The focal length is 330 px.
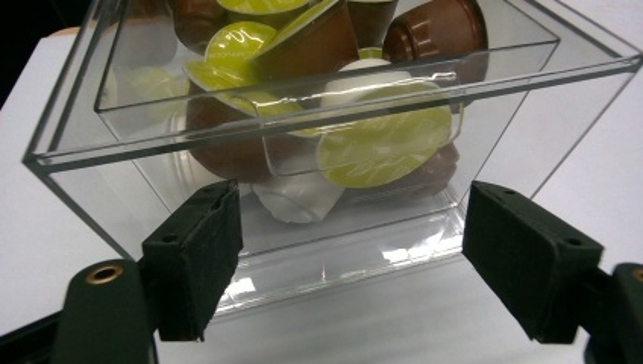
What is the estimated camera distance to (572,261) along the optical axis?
0.069 meters

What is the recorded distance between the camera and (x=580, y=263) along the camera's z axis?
0.227ft
